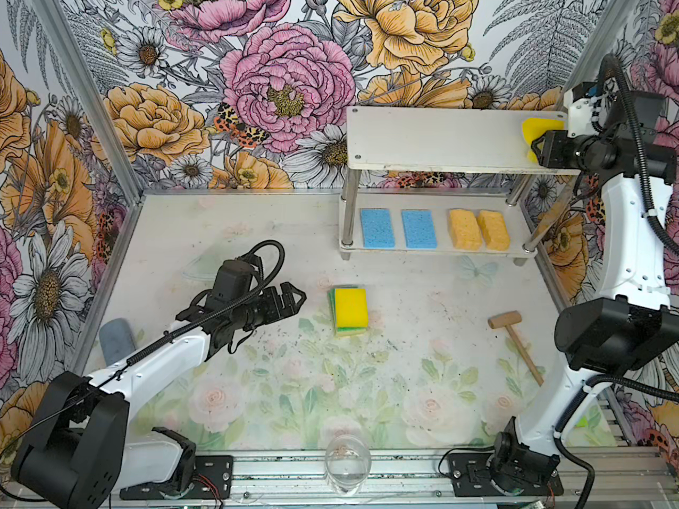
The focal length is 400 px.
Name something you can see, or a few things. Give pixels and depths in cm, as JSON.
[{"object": "green scrub sponge", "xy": [349, 305], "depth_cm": 91.8}, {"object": "aluminium front rail", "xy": [391, 474], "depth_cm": 76.5}, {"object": "white two-tier shelf", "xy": [424, 183], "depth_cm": 128.6}, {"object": "small wooden mallet", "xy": [505, 319], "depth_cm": 94.6}, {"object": "grey oval object", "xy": [116, 341], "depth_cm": 89.2}, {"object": "clear glass cup", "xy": [348, 457], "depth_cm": 78.3}]
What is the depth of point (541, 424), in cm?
62.0
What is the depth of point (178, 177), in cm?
126.4
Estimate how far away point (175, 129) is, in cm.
112.1
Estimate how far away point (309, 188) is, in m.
1.291
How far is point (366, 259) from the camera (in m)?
1.085
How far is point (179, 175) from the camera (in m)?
1.249
